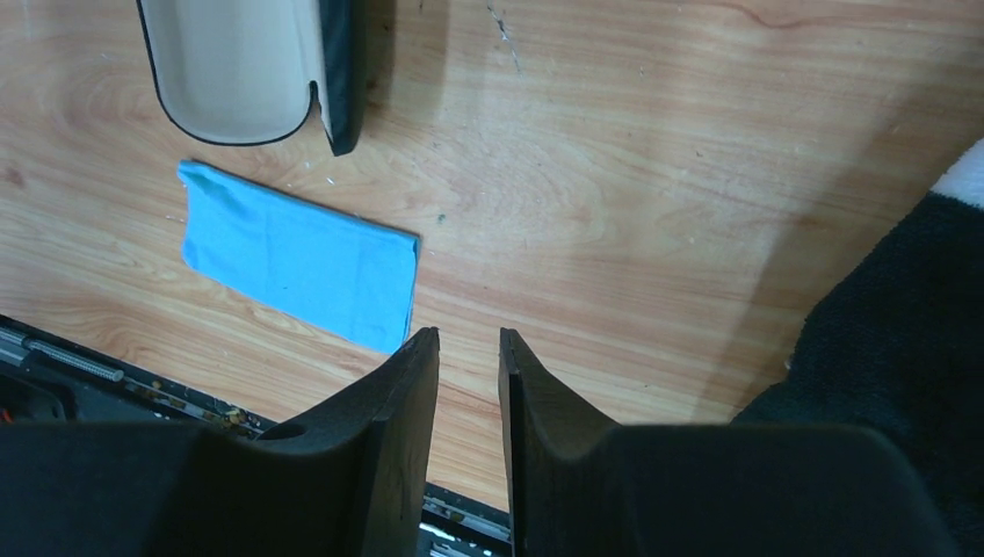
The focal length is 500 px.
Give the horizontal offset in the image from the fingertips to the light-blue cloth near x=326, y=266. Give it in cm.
Close to 7.6 centimeters to the left.

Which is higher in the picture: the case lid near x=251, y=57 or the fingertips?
The case lid near x=251, y=57 is higher in the picture.

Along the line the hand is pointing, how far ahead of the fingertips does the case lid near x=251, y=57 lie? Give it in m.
0.144 meters from the fingertips.

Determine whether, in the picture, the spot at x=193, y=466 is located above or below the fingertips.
In the picture, the spot at x=193, y=466 is below the fingertips.

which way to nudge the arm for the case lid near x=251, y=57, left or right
Easy: left.

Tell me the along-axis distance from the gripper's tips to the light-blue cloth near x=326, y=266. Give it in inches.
Still 3.4 inches.

